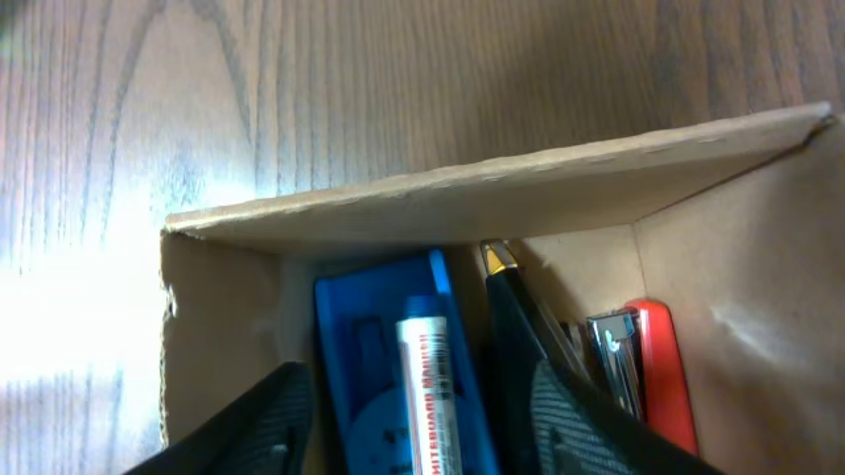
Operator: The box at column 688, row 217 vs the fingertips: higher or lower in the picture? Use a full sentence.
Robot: The box at column 688, row 217 is higher in the picture.
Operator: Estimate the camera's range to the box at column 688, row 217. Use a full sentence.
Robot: Looking through the camera, the box is about 13.1 cm away.
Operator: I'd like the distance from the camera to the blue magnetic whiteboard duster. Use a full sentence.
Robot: Judging by eye, the blue magnetic whiteboard duster is 16.5 cm from the camera.
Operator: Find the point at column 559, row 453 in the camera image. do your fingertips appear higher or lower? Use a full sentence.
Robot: The fingertips are higher in the camera image.
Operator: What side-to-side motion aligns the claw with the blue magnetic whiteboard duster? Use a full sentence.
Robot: Centering the tool tip on the blue magnetic whiteboard duster calls for a sideways translation of 2.2 cm left.
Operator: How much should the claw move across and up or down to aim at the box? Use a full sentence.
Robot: The gripper is lined up with the box once it moves 8.3 cm right and 2.2 cm up.
